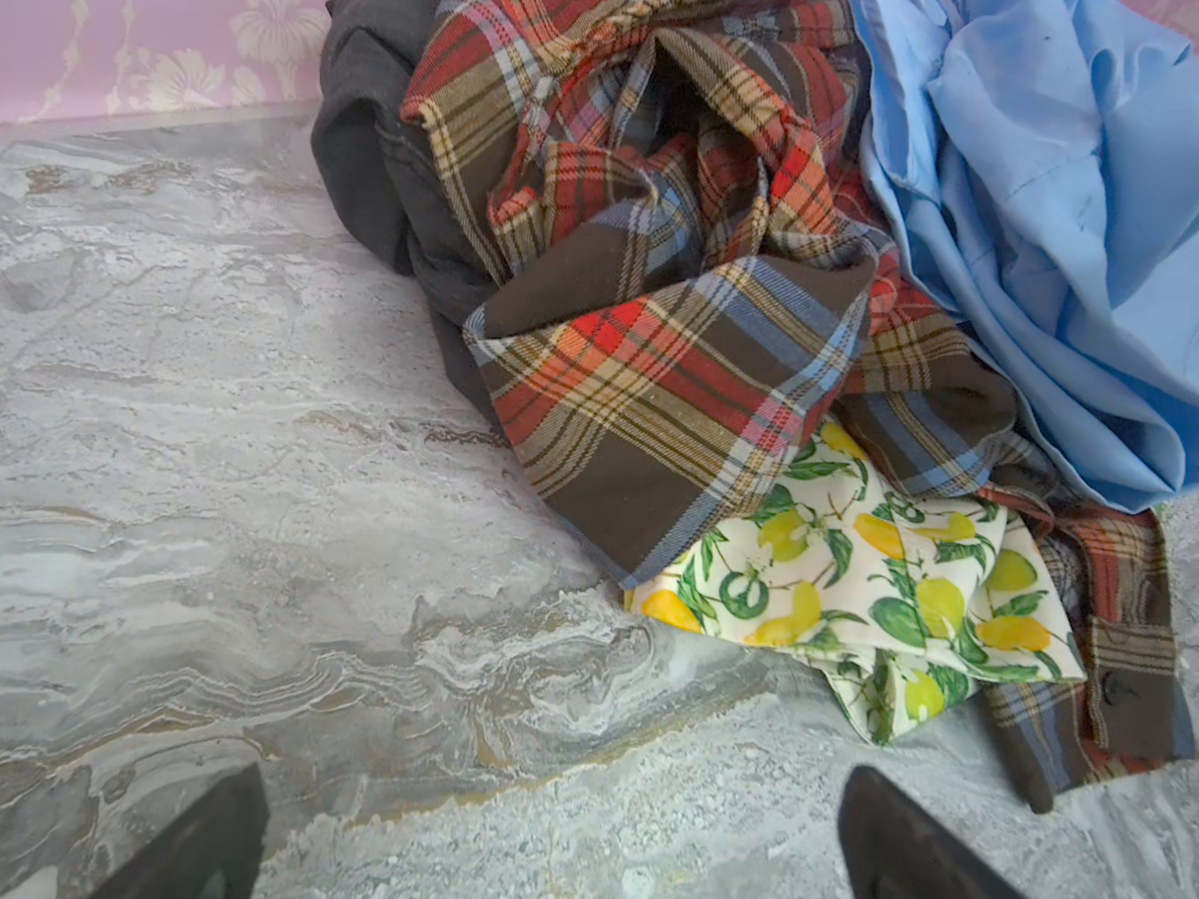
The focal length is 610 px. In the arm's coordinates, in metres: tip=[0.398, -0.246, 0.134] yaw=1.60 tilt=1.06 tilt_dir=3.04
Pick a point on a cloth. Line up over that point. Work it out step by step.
Cloth: pixel (1063, 149)
Where the gripper would land: (460, 845)
Error right in the image ≈ 0.201 m
Error up in the image ≈ 0.206 m
Image right, in the arm's axes = (cos(yaw), sin(yaw)) = (cos(1.60), sin(1.60)) = (-0.029, 1.000)
Image up, in the arm's axes = (-sin(yaw), cos(yaw)) = (-1.000, -0.029)
Move = error right * image right + error up * image up = 0.201 * (-0.029, 1.000) + 0.206 * (-1.000, -0.029) = (-0.212, 0.195) m
New position = tip + move = (0.398, -0.246) + (-0.212, 0.195) = (0.186, -0.051) m
Length of the move = sqrt((-0.212)^2 + 0.195^2) = 0.288 m
Lined up to begin with (within 0.02 m)? 0.288 >= 0.02, so no
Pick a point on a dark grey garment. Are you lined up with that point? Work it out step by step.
Dark grey garment: pixel (406, 194)
Where the gripper would land: (460, 845)
Error right in the image ≈ -0.042 m
Error up in the image ≈ 0.194 m
Image right, in the arm's axes = (cos(yaw), sin(yaw)) = (cos(1.60), sin(1.60)) = (-0.029, 1.000)
Image up, in the arm's axes = (-sin(yaw), cos(yaw)) = (-1.000, -0.029)
Move = error right * image right + error up * image up = -0.042 * (-0.029, 1.000) + 0.194 * (-1.000, -0.029) = (-0.193, -0.048) m
New position = tip + move = (0.398, -0.246) + (-0.193, -0.048) = (0.205, -0.294) m
Length of the move = sqrt((-0.193)^2 + (-0.048)^2) = 0.199 m
Lined up (within 0.02 m)? 0.199 >= 0.02, so no
